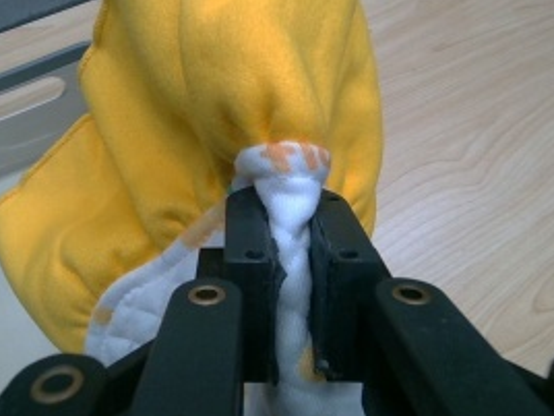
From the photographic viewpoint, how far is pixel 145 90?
0.122m

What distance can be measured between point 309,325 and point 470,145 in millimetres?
348

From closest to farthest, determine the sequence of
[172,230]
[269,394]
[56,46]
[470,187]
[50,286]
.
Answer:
[269,394] < [172,230] < [50,286] < [470,187] < [56,46]

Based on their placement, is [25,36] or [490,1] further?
[490,1]

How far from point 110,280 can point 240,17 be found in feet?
0.320

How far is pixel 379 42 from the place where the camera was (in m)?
0.443

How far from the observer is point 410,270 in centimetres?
33.2

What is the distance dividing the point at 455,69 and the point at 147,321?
40.3 centimetres

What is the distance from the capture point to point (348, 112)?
127 mm

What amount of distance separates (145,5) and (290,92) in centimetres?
3.8

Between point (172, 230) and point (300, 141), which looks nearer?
point (300, 141)

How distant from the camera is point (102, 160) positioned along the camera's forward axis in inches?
6.31

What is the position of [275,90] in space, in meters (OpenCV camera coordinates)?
(0.000, -0.022, 0.085)

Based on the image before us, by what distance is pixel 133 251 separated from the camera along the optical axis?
0.141 m

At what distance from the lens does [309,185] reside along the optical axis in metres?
0.092

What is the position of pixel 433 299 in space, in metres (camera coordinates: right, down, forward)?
(0.024, 0.014, 0.072)

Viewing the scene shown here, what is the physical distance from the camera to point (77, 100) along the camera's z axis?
321 millimetres

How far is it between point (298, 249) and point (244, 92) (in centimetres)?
3.3

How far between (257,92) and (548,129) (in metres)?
0.401

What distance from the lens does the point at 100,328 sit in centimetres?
13.3

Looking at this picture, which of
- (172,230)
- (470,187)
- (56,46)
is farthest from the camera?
(56,46)

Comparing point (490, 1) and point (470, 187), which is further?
point (490, 1)

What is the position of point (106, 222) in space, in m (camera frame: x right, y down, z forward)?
(-0.060, 0.005, 0.152)
